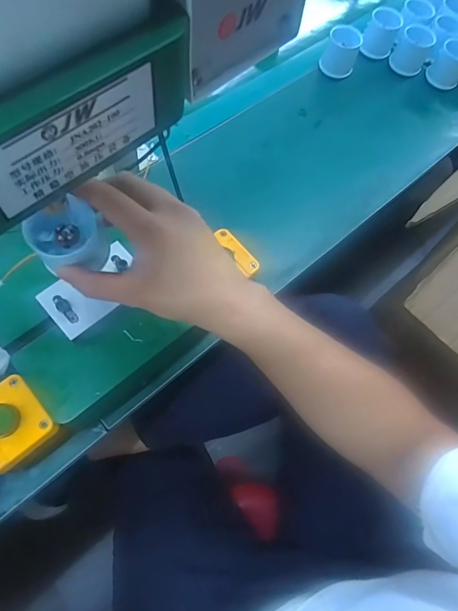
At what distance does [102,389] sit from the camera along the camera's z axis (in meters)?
0.388

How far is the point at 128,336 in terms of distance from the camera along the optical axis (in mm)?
405

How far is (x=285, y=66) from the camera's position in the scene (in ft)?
2.262

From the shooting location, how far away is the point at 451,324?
0.493m

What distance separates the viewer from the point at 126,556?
1.735ft

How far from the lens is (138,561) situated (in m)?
0.524

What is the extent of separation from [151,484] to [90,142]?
1.644 feet

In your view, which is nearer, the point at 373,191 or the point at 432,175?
the point at 373,191

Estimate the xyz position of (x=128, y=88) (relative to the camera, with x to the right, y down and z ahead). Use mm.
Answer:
(-39, -85, 159)

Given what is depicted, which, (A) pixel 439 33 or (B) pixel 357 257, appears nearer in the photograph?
(A) pixel 439 33

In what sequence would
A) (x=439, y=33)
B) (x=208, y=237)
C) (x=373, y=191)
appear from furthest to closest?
(x=439, y=33)
(x=373, y=191)
(x=208, y=237)

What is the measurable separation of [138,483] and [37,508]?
6.04 inches

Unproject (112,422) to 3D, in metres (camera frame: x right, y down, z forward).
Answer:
(-0.125, 0.126, 0.442)

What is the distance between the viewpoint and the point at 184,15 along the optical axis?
16.4cm

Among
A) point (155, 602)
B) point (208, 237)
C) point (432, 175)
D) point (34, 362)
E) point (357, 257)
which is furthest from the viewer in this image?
point (357, 257)

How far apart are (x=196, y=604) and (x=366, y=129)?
0.700m

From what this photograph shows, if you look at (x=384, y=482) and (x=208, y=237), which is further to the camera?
(x=384, y=482)

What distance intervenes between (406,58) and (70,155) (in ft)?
2.358

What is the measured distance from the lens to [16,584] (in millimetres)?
1004

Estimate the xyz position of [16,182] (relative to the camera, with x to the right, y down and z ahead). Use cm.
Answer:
(-8.0, -4.6, 15.5)

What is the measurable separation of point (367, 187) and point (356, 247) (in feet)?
1.664

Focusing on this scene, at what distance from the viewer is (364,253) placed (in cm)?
108.3

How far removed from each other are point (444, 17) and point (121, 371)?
775mm
